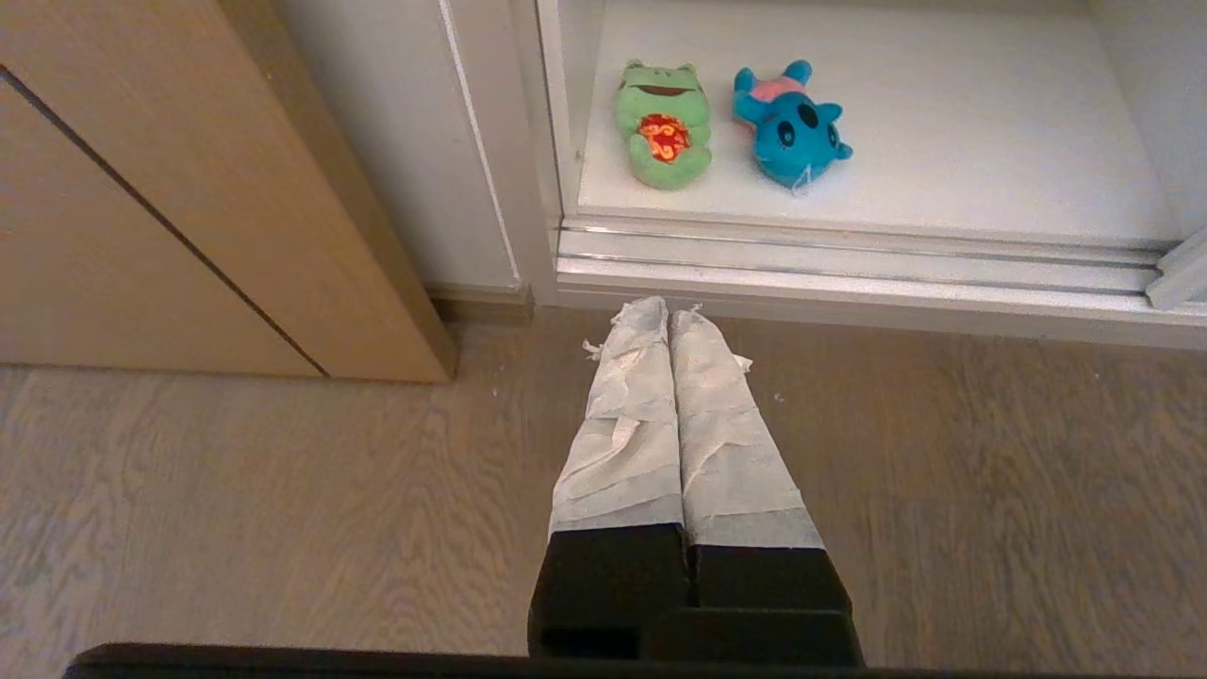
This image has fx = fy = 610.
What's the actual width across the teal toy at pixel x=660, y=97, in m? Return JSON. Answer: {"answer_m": 0.116}
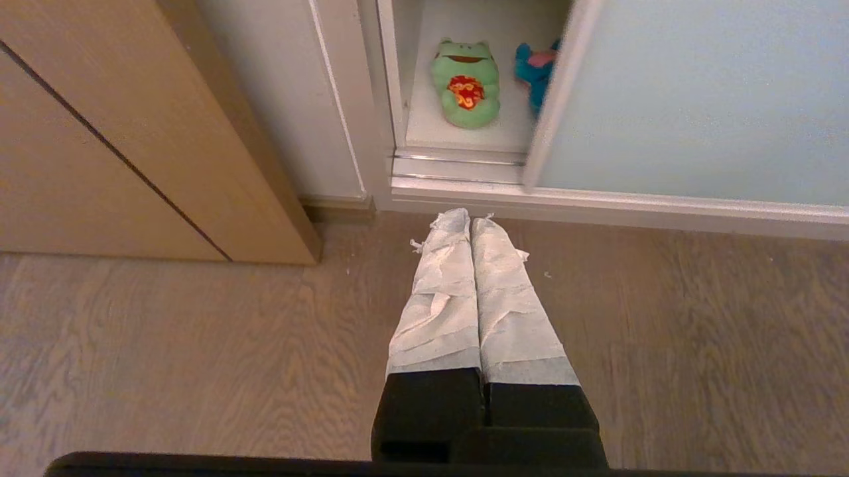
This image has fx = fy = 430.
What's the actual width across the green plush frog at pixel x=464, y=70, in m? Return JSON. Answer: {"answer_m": 0.116}
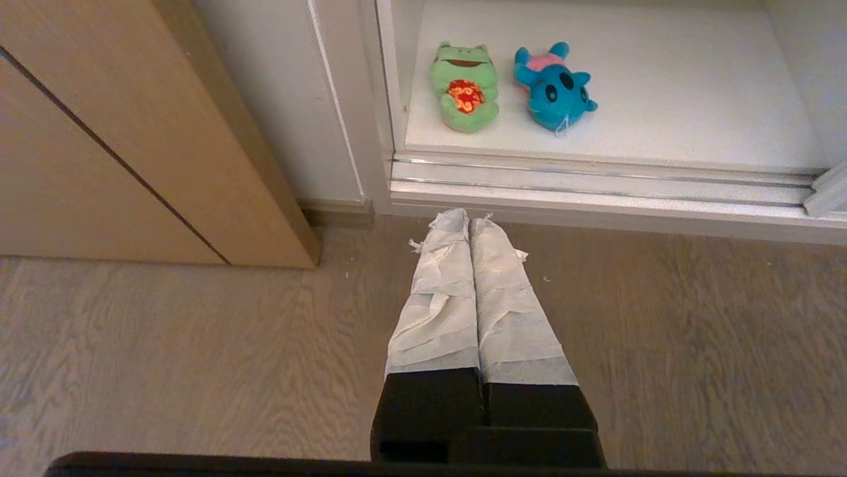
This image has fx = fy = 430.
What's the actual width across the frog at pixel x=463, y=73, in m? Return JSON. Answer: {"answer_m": 0.118}
